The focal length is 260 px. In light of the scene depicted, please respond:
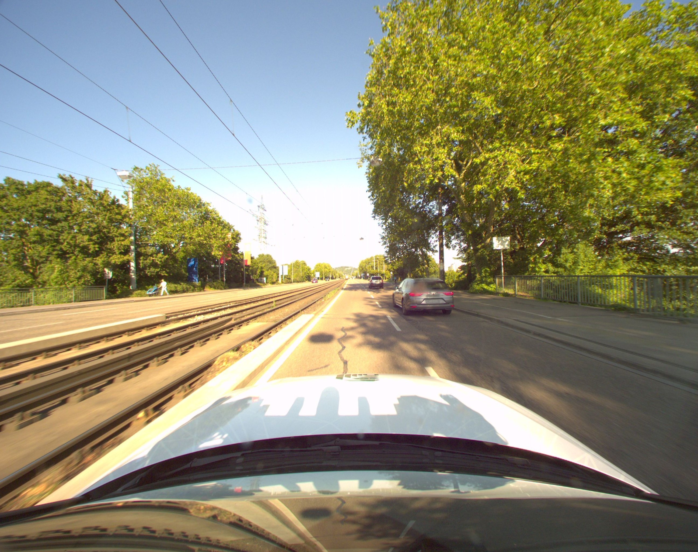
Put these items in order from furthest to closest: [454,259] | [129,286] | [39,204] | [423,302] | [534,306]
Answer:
[454,259] → [129,286] → [39,204] → [534,306] → [423,302]

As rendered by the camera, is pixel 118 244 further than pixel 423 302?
Yes

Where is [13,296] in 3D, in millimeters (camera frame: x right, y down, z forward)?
(-25169, 1641, 19309)

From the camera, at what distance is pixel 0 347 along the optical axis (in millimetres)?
6550

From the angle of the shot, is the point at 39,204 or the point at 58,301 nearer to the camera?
the point at 58,301

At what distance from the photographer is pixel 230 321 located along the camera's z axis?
32.7 feet

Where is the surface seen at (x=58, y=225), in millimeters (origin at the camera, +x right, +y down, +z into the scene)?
(-26110, -4260, 23099)

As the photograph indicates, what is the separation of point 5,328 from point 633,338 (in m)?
19.6

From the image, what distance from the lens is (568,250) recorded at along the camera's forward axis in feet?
54.5

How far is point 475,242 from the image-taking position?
19442 mm

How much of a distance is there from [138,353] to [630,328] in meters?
11.4

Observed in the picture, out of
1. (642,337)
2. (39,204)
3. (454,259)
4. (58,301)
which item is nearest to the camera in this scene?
(642,337)

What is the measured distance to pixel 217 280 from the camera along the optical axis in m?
51.1

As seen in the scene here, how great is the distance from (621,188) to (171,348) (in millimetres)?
16182

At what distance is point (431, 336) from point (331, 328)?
9.69 feet

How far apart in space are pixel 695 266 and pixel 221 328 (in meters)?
26.7

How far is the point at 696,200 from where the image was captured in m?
15.0

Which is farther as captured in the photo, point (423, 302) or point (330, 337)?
point (423, 302)

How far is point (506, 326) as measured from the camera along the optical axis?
7.72 m

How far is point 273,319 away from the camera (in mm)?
10689

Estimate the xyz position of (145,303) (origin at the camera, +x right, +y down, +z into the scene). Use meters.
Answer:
(-17.28, 2.37, 21.70)

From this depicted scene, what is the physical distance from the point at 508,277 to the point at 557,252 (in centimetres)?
341

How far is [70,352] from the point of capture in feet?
21.6
